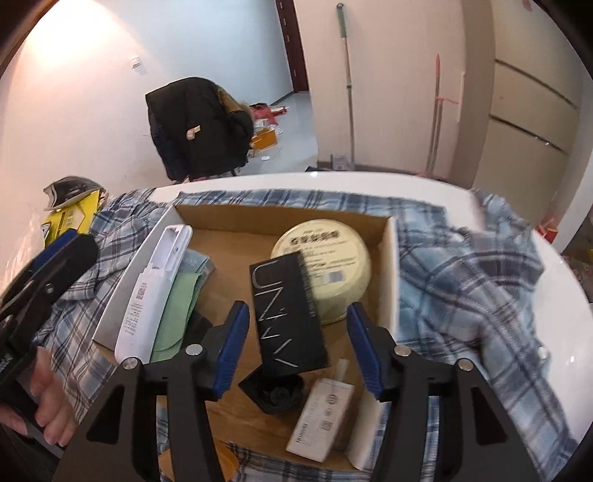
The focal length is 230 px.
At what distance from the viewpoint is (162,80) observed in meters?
1.326

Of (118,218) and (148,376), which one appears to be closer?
(148,376)

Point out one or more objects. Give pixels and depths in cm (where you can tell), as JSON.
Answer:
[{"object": "blue plaid cloth", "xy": [463, 282], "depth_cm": 15.0}, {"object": "small white carton", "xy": [321, 419], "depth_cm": 9.3}, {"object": "white table", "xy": [556, 334]}, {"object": "round yellow tin", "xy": [326, 260], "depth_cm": 15.1}, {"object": "black cap", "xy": [274, 393], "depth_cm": 10.8}, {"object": "black slim box", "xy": [285, 315], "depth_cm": 11.6}]

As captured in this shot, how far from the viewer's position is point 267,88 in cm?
279.6

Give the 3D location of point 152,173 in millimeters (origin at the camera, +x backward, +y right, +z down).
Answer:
(-1582, -1214, -627)

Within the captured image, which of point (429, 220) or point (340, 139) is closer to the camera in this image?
point (429, 220)

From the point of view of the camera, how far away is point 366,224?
0.186m

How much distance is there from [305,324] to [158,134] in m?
1.458

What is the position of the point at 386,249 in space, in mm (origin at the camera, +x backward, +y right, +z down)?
(-173, 72, 2)

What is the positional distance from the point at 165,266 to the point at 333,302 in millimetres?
142

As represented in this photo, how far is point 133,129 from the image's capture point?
4.198 feet

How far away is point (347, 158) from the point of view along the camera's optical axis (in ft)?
4.788

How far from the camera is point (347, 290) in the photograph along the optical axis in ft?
0.445

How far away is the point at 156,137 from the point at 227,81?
5.212 feet

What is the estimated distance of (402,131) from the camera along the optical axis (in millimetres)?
1147

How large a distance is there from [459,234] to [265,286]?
199 mm

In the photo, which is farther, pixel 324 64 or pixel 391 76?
pixel 324 64

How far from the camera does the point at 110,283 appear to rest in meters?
0.240
